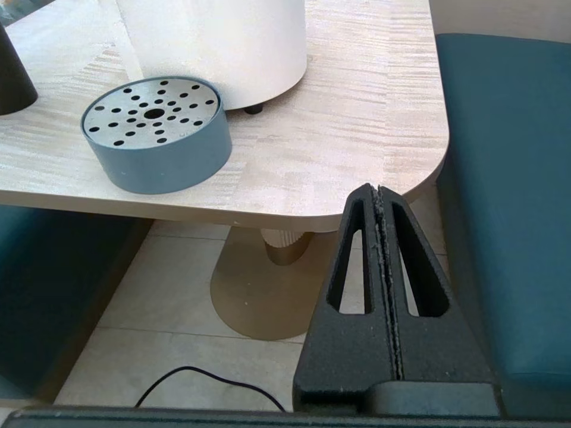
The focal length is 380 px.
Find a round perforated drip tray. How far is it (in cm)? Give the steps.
Pixel: (154, 123)
Endpoints: (96, 155), (224, 114)
Apparent span = √((224 − 96)² + (155 − 114)²) = 134 px
Physical span ≈ 11.1 cm
Distance from the camera = focal length × physical span ÷ apparent span = 380 × 11.1 ÷ 134 = 31.5 cm
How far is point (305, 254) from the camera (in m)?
1.188
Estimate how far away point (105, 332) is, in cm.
101.9
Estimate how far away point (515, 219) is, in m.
0.710
